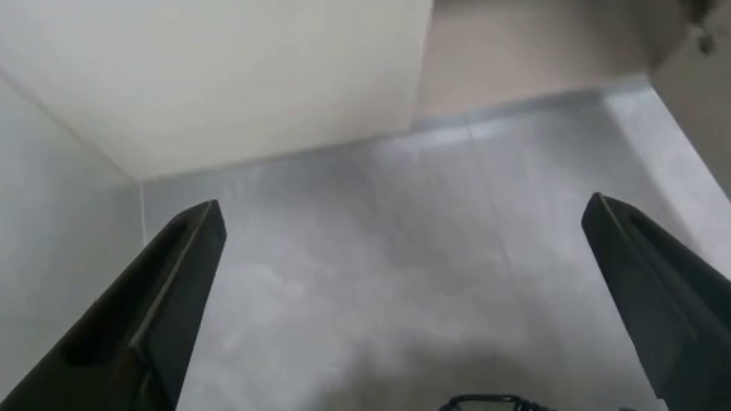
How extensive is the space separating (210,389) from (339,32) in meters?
0.541

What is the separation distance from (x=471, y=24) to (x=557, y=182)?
311 mm

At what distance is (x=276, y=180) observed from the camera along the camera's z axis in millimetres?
778

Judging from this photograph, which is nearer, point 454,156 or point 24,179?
point 24,179

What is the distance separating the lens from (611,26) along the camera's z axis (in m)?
0.654

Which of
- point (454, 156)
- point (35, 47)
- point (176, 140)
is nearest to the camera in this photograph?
point (35, 47)

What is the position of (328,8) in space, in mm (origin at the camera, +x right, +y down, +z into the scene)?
(-31, -164, 419)

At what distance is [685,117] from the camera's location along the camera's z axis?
1.995 feet

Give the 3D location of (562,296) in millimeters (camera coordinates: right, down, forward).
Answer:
(312, 144, 763)

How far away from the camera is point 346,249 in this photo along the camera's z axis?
0.762m

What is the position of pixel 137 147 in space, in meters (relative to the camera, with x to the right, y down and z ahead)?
(-0.265, -0.066, 0.573)

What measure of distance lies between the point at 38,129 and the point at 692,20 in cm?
72.3

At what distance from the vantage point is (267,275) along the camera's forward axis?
2.453ft

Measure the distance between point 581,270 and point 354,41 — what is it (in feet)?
1.764

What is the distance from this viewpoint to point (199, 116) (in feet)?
1.755

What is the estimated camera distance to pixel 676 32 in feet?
1.978

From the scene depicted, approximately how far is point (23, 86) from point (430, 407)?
628mm

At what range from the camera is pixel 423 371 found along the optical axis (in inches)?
28.48

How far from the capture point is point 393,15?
1.447 ft

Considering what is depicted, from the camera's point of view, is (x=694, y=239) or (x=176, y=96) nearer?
(x=176, y=96)

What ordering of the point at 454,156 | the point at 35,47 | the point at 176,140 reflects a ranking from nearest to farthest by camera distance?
the point at 35,47 → the point at 176,140 → the point at 454,156

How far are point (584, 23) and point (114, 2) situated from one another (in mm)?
559

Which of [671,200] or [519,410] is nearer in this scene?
[519,410]
